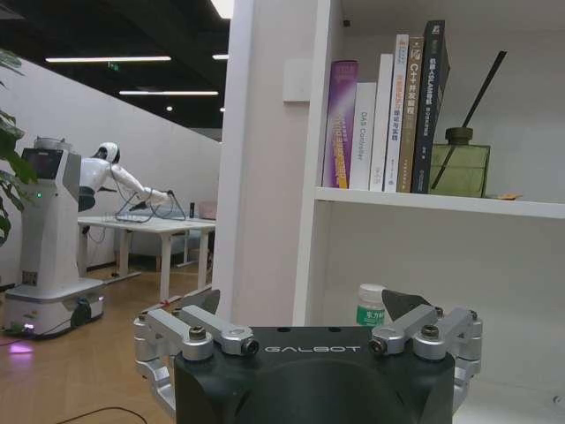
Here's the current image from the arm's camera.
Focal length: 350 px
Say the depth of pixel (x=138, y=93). Pixel (x=138, y=93) sits about 21.9 ft away.
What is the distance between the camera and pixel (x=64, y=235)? Somewhere near 7.7 ft.
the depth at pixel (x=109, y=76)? Estimated at 21.7 ft.
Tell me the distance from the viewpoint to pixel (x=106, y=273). That's 12.9 ft.
